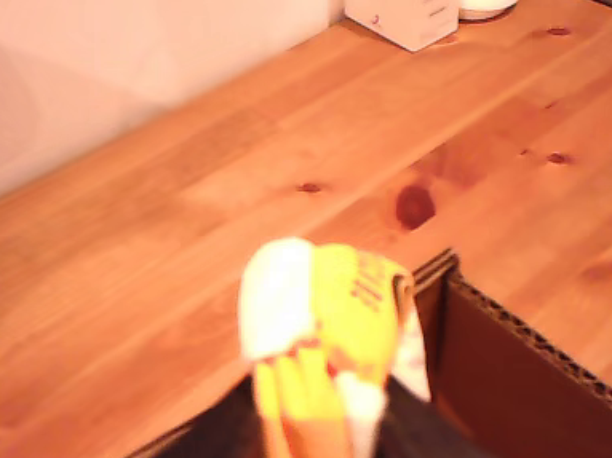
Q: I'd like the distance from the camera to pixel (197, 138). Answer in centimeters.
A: 54.9 cm
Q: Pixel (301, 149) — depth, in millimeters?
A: 532 mm
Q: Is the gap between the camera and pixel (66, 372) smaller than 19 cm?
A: nope
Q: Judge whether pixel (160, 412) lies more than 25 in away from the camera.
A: nope
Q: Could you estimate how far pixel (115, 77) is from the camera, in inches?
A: 21.1 in
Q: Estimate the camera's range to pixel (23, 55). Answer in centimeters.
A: 47.8 cm
